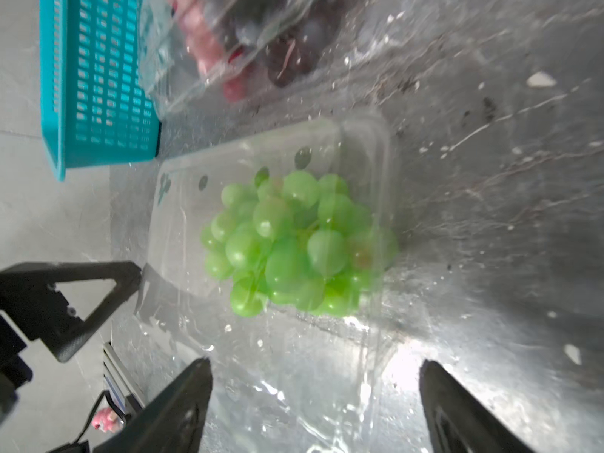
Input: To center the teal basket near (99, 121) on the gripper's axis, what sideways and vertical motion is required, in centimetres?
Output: It's 25.9 centimetres left and 5.8 centimetres up.
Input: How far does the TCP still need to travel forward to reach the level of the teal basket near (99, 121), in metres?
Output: It's 0.253 metres.
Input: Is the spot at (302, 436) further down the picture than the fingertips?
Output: Yes.
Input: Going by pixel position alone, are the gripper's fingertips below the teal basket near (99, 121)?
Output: Yes.
